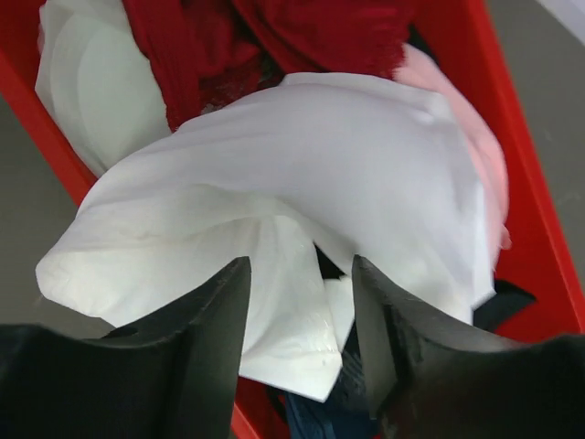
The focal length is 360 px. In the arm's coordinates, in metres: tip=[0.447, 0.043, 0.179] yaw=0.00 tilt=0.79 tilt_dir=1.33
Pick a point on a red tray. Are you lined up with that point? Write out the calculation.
Red tray: at (455, 26)
Where the gripper would land, going straight down: (281, 247)
Offset right in the image ≈ 0.131 m
Offset up in the image ≈ 0.141 m
Image right, in the arm's axes = (cos(yaw), sin(yaw)) = (cos(0.00), sin(0.00)) = (1.000, 0.000)
Image up, in the arm's axes = (-sin(yaw), cos(yaw)) = (0.000, 1.000)
Move = offset right × image right + offset up × image up = 0.131 × (1.000, 0.000) + 0.141 × (0.000, 1.000) = (0.131, 0.141) m
New position = tip + move = (0.447, 0.043) + (0.131, 0.141) = (0.578, 0.184) m
Length of the move = √(0.131² + 0.141²) = 0.192 m
Lined up (within 0.02 m)? 0.192 ≥ 0.02, so no
